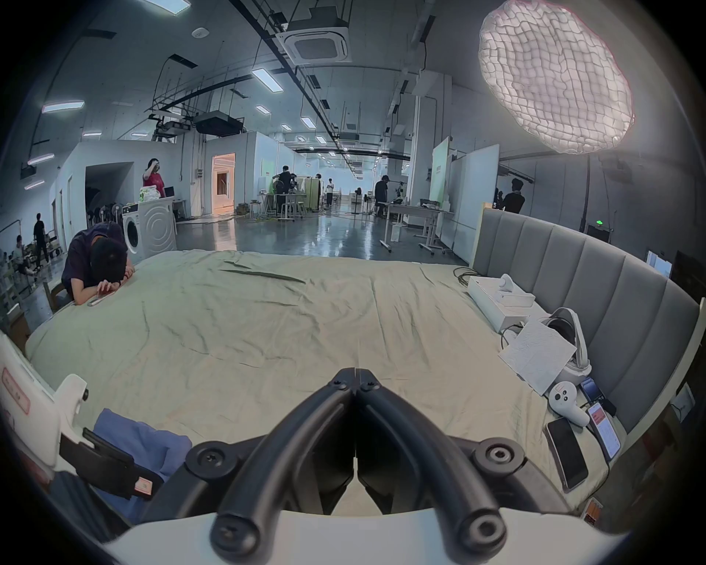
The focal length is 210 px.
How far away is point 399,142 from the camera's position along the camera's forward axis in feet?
19.578

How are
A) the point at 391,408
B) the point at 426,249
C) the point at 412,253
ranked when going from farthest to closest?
the point at 426,249 > the point at 412,253 > the point at 391,408

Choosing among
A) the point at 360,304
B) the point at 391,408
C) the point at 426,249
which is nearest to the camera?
the point at 391,408

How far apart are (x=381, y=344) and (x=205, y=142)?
9060mm

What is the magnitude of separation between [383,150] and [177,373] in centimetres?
777.3

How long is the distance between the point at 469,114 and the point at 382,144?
324.1 cm

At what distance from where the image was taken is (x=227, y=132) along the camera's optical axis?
515.4 cm

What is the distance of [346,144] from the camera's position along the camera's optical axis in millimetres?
6347

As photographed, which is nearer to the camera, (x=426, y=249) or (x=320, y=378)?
(x=320, y=378)

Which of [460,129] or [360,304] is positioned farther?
[460,129]

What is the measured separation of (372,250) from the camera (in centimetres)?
319.5

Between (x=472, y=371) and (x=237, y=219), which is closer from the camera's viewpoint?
(x=472, y=371)

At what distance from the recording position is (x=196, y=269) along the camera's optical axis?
77.6cm

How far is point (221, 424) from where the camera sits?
23.5 centimetres

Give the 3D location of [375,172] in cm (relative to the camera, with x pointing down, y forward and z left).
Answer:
(-365.7, 633.1, -77.0)

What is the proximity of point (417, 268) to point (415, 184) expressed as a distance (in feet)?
17.568

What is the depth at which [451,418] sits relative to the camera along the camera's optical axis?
0.284 meters

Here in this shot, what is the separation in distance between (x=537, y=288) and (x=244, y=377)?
929 mm

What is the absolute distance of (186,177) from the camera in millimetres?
5099

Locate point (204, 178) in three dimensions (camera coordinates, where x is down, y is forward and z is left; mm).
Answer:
(-3819, 5810, 5417)

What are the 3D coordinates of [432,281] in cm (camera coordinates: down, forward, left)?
(-0.4, 85.2, -34.0)

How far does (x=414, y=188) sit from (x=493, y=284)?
5.570 metres

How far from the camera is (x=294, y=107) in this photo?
5.400 metres
